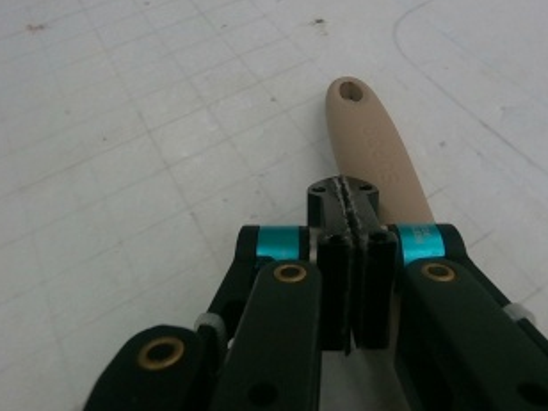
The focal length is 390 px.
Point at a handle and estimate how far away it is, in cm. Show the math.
Pixel: (370, 153)
Endpoints: (339, 170), (403, 142)
Apparent size = √((403 - 339)² + (170 - 142)²) = 70 px
Real size ≈ 1.9 cm
Distance from the camera = focal length × real size / apparent size = 390 × 1.9 / 70 = 10.6 cm
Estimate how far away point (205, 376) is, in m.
0.054
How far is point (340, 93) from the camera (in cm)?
13.7
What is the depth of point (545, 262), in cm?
10.9
